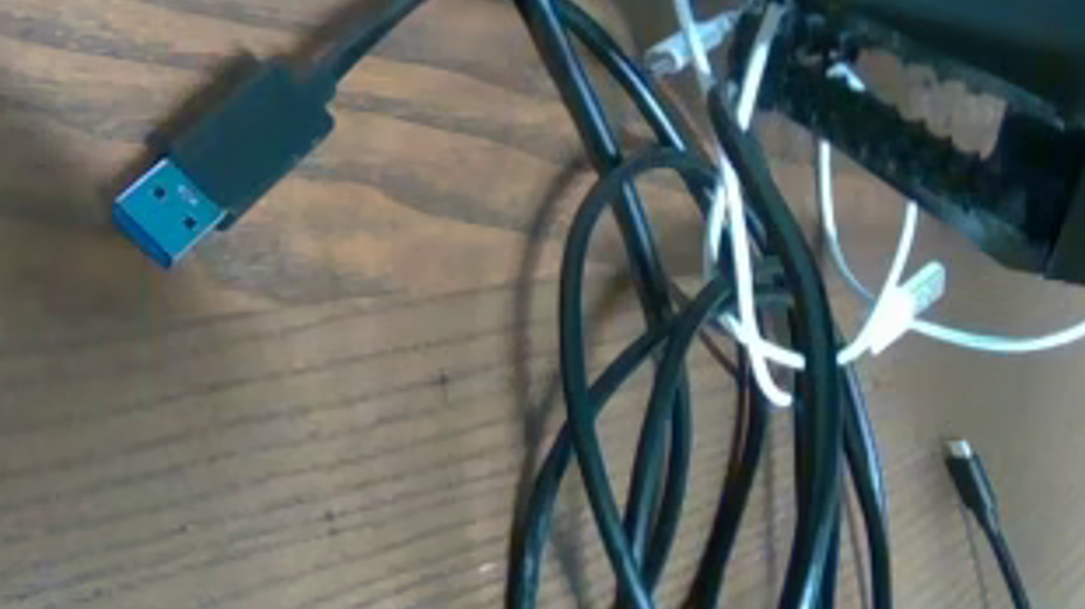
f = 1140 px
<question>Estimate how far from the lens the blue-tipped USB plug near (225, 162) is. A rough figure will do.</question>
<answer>7 in</answer>
